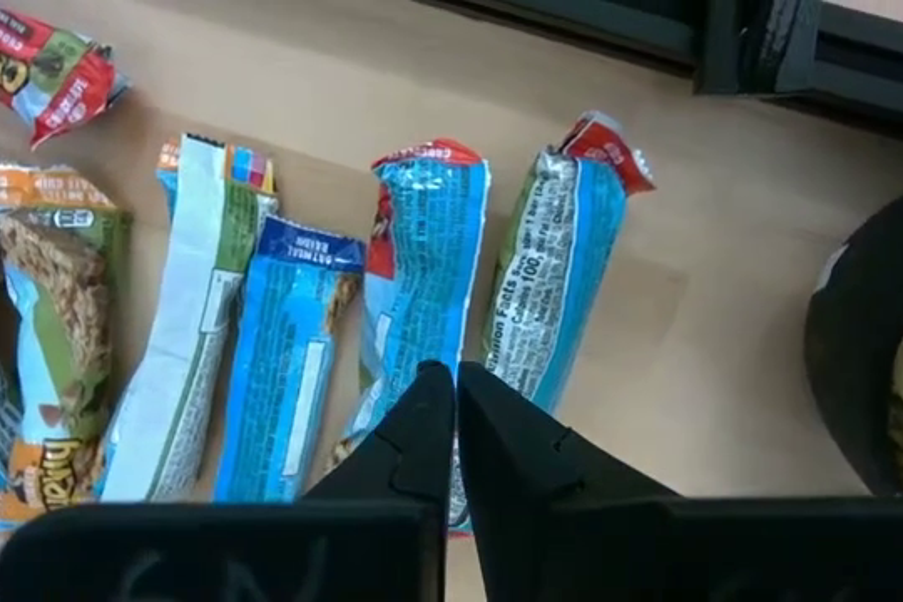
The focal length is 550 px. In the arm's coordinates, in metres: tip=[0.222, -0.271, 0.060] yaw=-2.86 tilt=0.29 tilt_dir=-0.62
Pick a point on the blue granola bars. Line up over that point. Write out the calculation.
Blue granola bars: pixel (423, 286)
Where the gripper would land: (479, 338)
Gap right in the picture: about -0.015 m
Gap up in the picture: about 0.016 m
Picture right, in the arm's axes = (cos(yaw), sin(yaw)) = (cos(-2.86), sin(-2.86)) = (-0.961, -0.278)
Picture up, in the arm's axes = (-sin(yaw), cos(yaw)) = (0.278, -0.961)
Move = gap right * picture right + gap up * picture up = -0.015 * (-0.961, -0.278) + 0.016 * (0.278, -0.961) = (0.019, -0.011) m
New position = tip + move = (0.222, -0.271) + (0.019, -0.011) = (0.241, -0.282) m
Length of the move = sqrt(0.019^2 + (-0.011)^2) = 0.022 m
Lined up before the move (within 0.02 m)? 0.022 >= 0.02, so no
